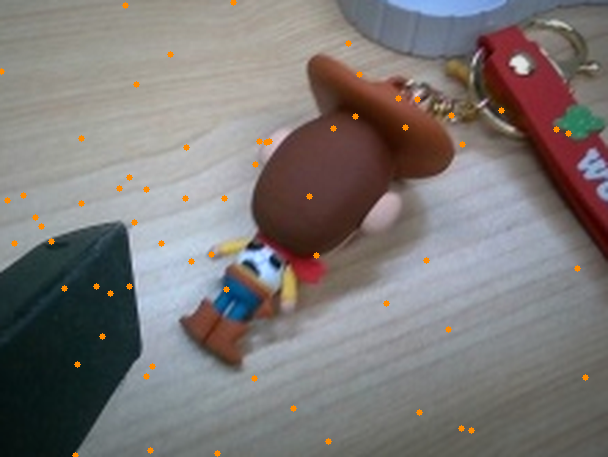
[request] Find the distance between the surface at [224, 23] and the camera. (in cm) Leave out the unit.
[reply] 18.2
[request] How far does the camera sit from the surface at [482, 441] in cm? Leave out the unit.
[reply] 12.6
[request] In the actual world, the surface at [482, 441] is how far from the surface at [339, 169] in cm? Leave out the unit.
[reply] 6.6
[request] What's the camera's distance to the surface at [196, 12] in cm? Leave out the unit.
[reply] 18.4
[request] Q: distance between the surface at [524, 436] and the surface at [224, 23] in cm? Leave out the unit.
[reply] 14.0
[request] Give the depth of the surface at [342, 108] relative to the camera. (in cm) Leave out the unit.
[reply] 13.4
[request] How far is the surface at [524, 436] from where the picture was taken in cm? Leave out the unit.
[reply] 12.6
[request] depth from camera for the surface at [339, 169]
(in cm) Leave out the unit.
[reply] 12.7
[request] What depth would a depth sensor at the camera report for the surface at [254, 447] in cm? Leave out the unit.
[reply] 12.5
